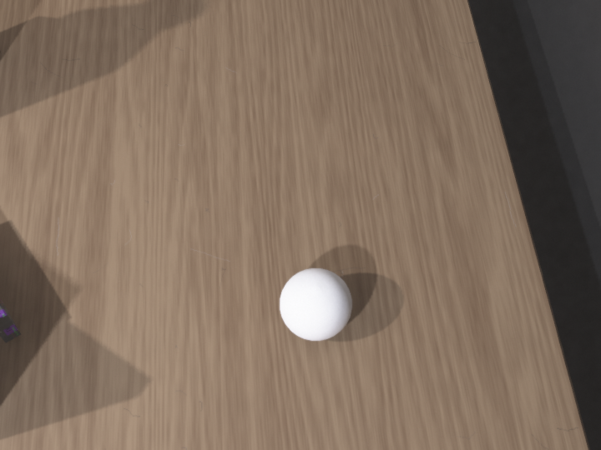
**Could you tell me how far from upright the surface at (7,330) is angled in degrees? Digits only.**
0

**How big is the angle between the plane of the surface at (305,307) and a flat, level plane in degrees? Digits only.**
35

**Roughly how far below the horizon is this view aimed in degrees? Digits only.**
60

